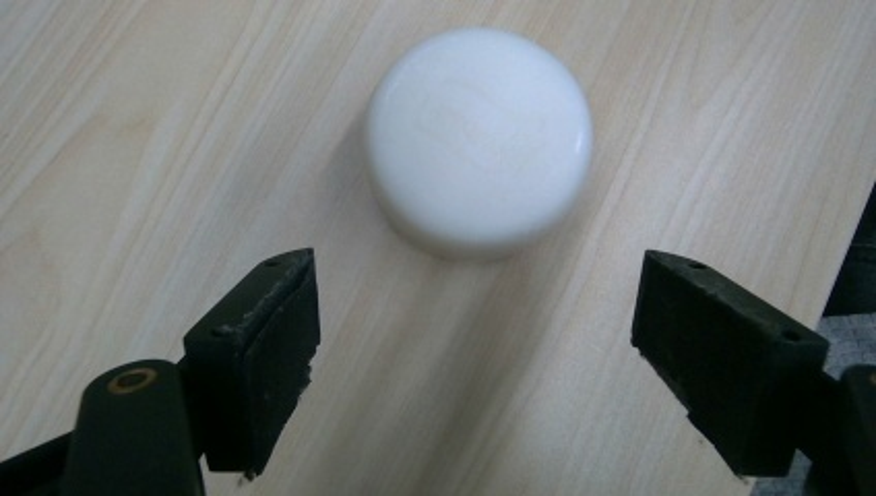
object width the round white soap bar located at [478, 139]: 6.1 centimetres
